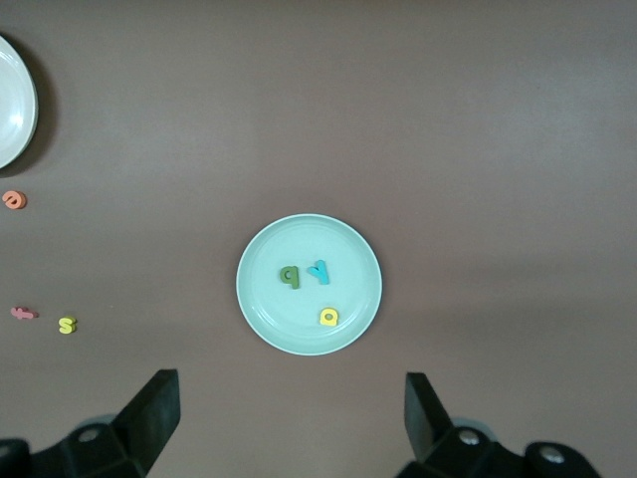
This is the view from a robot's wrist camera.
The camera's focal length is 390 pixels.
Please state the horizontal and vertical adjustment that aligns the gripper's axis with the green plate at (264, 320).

The gripper should go 0.067 meters left and 0.099 meters down.

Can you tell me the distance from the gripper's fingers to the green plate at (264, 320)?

My estimate: 0.398 meters.

